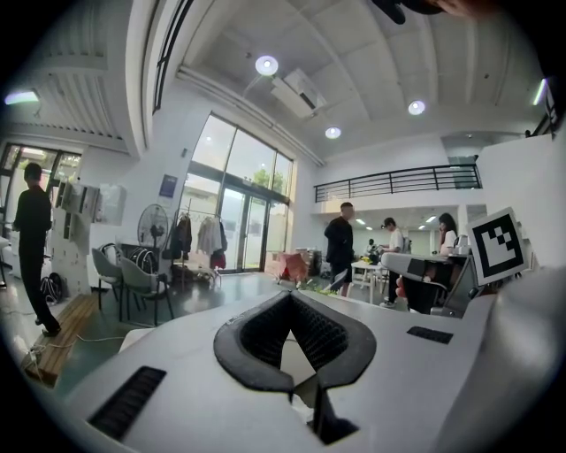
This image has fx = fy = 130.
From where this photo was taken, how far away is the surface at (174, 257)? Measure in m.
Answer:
The camera is 2.213 m from the surface at (174, 257).
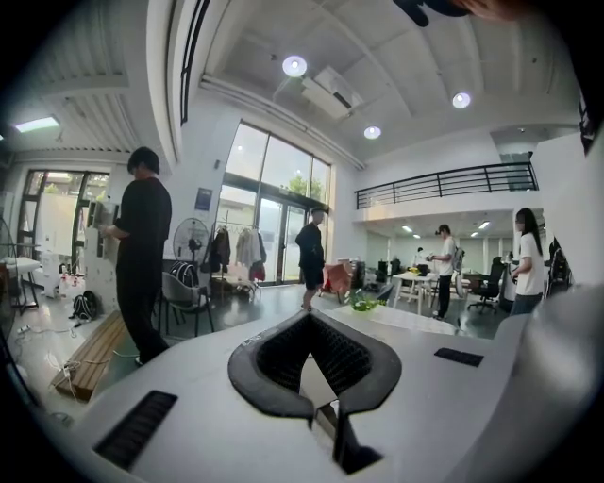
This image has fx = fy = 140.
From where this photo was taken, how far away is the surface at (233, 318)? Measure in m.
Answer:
The camera is 1.899 m from the surface at (233, 318).
